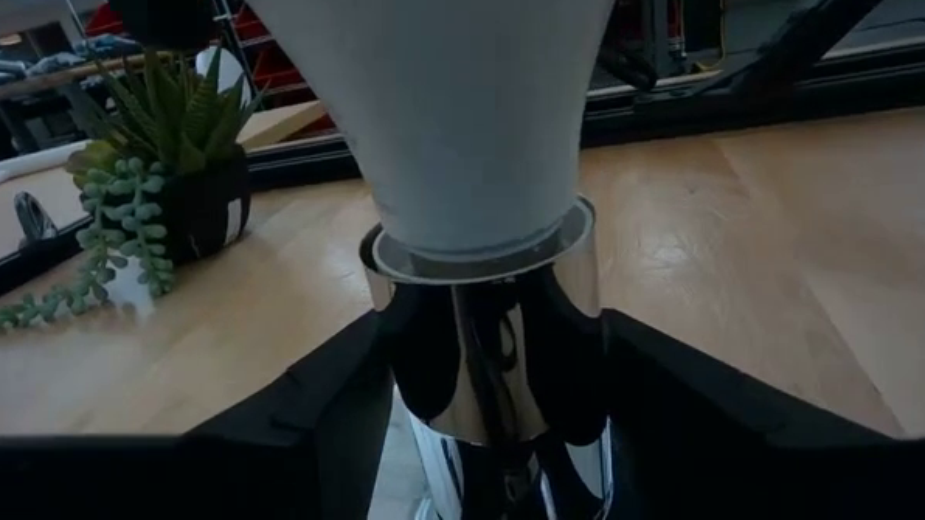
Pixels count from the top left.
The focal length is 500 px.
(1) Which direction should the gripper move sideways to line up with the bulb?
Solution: left
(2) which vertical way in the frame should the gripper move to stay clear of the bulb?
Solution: down
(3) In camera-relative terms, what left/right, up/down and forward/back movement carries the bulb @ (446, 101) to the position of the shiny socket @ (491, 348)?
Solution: 0.7 cm to the right / 3.4 cm down / 1.6 cm forward
